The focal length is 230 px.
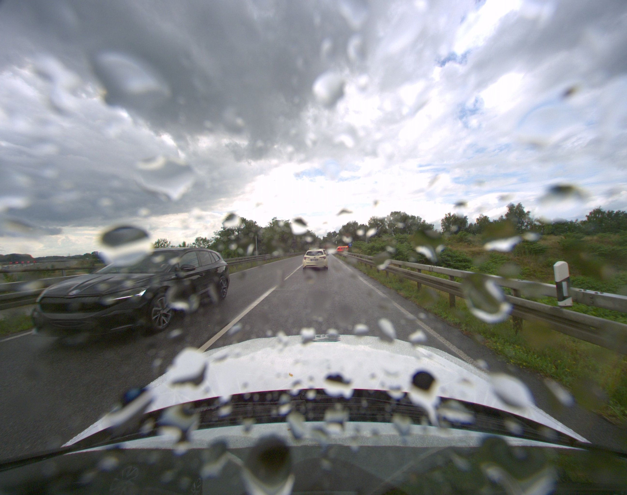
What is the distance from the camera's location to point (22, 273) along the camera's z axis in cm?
884

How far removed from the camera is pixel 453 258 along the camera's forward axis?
3014 centimetres

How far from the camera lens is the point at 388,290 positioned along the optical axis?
8.06 m

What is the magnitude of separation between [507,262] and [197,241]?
7012 cm

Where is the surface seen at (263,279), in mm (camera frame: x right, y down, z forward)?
(-2769, 1667, 11848)

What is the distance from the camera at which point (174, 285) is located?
202 inches

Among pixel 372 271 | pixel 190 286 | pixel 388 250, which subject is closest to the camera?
pixel 190 286

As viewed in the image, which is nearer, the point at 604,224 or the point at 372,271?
the point at 372,271

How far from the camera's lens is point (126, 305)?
191 inches

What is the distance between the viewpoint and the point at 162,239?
6100 centimetres

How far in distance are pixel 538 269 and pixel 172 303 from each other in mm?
60591

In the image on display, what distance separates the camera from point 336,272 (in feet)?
46.7

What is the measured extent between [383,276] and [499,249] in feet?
182

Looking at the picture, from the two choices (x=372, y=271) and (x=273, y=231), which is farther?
(x=273, y=231)

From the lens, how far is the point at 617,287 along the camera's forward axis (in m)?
33.1

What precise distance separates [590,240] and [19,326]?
279 ft

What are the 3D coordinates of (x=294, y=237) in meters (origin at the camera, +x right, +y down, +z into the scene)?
(-7.54, -2.79, 74.65)

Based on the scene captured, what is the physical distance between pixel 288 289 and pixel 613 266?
228ft

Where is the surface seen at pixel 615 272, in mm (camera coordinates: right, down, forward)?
(49293, 4247, 38875)

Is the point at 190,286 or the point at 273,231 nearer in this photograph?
the point at 190,286

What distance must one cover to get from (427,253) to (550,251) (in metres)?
43.8

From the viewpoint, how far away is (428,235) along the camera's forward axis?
189ft

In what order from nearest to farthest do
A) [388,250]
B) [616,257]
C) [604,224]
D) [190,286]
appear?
[190,286] → [388,250] → [616,257] → [604,224]
